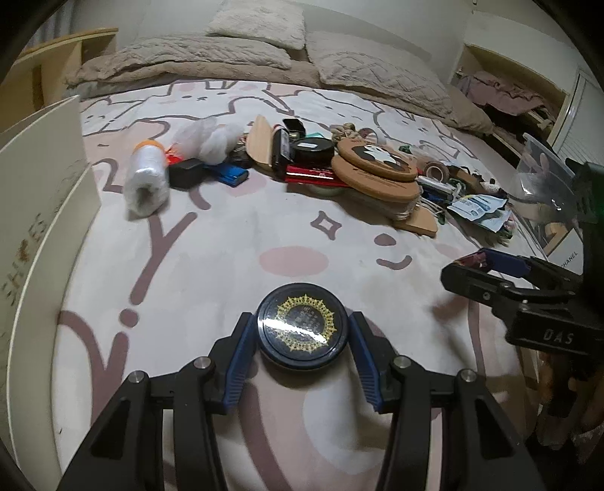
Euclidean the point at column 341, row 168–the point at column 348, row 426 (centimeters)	21
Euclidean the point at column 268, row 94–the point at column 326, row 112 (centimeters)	15
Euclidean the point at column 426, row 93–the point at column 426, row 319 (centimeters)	103
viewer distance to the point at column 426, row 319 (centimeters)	15
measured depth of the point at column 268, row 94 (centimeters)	45
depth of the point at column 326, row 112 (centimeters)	43
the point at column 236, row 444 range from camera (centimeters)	8
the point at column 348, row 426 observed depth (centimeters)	10
